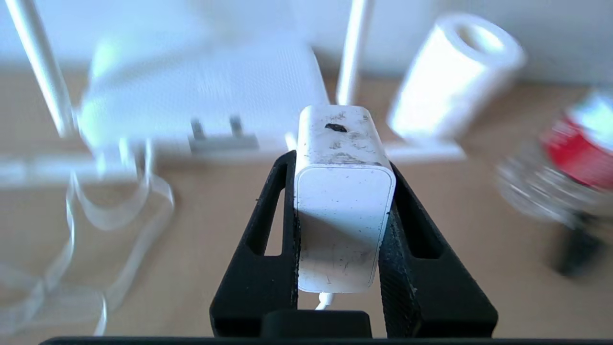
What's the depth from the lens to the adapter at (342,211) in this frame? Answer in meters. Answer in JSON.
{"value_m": 0.098}
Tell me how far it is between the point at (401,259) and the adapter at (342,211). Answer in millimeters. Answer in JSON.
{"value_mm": 23}
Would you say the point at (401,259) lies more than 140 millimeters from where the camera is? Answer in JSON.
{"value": false}
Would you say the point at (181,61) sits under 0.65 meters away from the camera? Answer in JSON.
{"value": true}
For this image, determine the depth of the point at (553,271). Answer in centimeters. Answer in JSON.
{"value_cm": 26.8}
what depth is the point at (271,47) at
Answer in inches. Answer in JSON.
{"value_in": 13.0}
